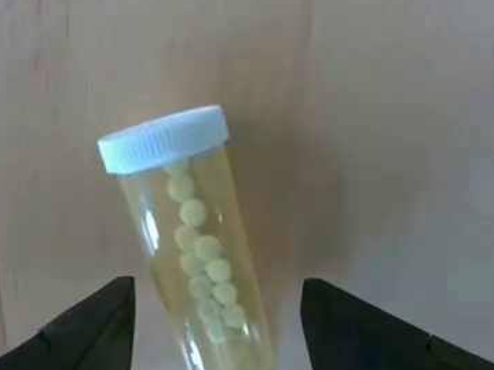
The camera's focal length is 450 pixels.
The lateral and vertical move bringing the gripper in line with the yellow pill bottle at (163,156) is 1.5 centimeters left and 3.7 centimeters up.
The distance separating the white cap at (185,134) from the fingertips is 4.3 centimeters.
The camera's distance to the yellow pill bottle at (163,156) comes out to 9.2 centimeters.
